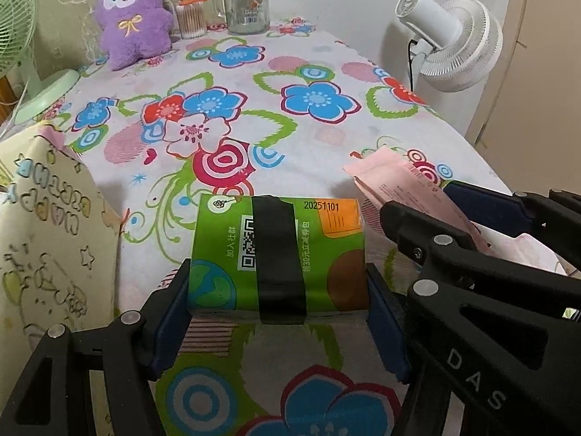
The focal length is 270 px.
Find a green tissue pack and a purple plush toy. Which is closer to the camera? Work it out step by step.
Green tissue pack: pixel (274, 255), depth: about 10.5 cm
Purple plush toy: pixel (132, 19), depth: about 34.8 cm
Depths: 10.5 < 34.8
Closer to the camera: green tissue pack
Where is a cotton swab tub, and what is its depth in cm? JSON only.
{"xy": [192, 19], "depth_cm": 42.6}
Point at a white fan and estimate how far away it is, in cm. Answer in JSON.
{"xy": [448, 45], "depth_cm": 50.3}
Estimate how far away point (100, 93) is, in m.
0.337
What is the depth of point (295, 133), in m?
0.236
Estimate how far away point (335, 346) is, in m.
0.124
